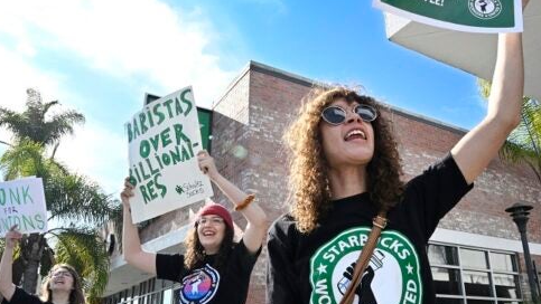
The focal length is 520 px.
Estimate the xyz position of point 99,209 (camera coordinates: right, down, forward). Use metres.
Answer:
(-5.76, 1.91, 18.00)

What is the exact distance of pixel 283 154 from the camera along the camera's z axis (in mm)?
10766

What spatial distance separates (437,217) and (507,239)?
543 inches

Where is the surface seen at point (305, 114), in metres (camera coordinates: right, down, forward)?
(0.15, -0.16, 2.19)

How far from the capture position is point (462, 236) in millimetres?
13055

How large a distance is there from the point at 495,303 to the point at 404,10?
13.2 m

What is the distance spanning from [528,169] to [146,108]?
1388cm

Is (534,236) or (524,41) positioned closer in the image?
(524,41)

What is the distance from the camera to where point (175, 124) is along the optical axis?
492 cm

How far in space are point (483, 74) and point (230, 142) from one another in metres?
7.08

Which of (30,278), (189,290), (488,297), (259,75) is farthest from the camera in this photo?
(30,278)

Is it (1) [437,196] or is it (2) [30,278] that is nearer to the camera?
(1) [437,196]

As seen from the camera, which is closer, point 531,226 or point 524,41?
point 524,41

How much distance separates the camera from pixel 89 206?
17955 millimetres

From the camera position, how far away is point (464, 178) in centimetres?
180

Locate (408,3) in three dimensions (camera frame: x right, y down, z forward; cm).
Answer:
(61, -65, 223)

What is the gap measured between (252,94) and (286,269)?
920cm

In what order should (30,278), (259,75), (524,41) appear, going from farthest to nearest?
(30,278)
(259,75)
(524,41)

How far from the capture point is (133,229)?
4369 millimetres

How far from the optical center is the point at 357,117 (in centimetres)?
201

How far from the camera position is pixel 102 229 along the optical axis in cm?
2017

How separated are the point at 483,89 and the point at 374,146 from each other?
1084 cm

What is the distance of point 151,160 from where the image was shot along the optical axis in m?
5.00
